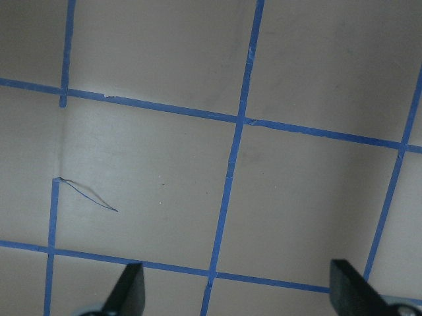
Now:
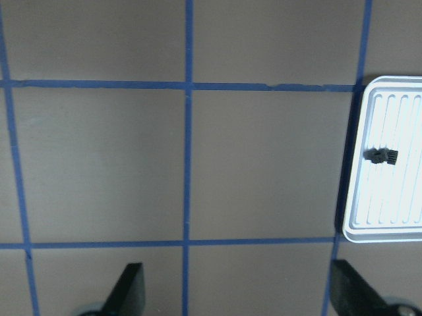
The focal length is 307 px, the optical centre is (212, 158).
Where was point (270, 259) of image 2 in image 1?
out of view
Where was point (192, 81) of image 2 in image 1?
[407, 143]
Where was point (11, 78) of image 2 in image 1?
[246, 115]
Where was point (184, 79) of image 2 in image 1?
[401, 140]
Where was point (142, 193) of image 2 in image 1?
[332, 239]
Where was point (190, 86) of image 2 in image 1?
[404, 147]
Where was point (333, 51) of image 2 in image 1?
out of view
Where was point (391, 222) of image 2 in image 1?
out of view
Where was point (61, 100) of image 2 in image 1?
[285, 142]
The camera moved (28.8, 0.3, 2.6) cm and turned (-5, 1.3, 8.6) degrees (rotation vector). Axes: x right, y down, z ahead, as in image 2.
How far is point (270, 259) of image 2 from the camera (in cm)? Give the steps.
Match in image 1: out of view, so can't triangulate
Depth ≈ 49.6 cm
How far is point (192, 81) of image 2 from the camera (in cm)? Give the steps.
Match in image 1: (407, 143)
Lens distortion: small
Corrected for the turn = (407, 143) rotated by (5, -1.3, -8.6) degrees = (393, 88)
Parallax in x = 393 - 192 = 201 px
Pixels from centre = 393 - 212 = 181 px
Depth = (focal length · move right - pixels from centre · move ahead) / parallax = (307 · 28.8 - 181 · 2.6) / 201 = (8841.6 - 470.6) / 201 = 8371 / 201 = 41.6 cm
